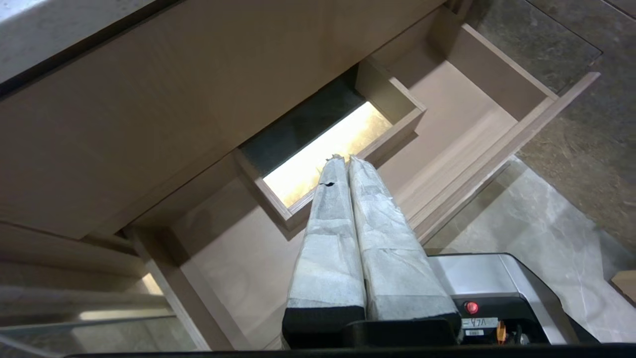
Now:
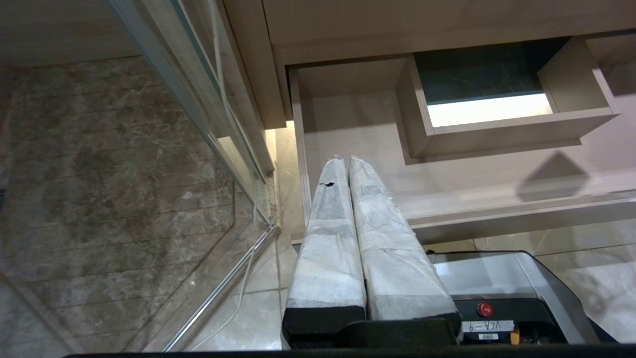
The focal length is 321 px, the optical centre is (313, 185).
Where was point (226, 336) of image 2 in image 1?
out of view
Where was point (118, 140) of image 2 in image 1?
out of view
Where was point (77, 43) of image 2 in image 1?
out of view
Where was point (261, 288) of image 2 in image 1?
out of view
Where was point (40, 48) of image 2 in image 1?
out of view
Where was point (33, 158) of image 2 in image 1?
out of view
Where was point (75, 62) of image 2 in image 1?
out of view
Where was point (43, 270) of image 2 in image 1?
out of view
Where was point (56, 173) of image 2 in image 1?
out of view
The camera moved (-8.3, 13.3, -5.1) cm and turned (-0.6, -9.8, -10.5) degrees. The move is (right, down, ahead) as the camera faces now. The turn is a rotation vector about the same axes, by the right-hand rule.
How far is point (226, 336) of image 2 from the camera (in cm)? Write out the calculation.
Same point in image 1: out of view, so can't triangulate
Depth ≈ 86.9 cm
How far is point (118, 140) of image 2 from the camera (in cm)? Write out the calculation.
Same point in image 1: out of view, so can't triangulate
Depth ≈ 105.3 cm
